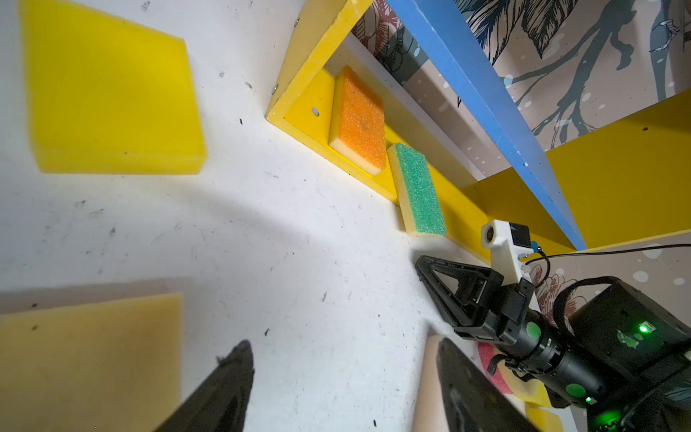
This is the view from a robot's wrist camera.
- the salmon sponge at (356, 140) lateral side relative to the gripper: Right.
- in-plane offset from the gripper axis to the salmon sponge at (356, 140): Right by 0.7 in, up by 1.4 in.
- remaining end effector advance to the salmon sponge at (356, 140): 8.0 in.
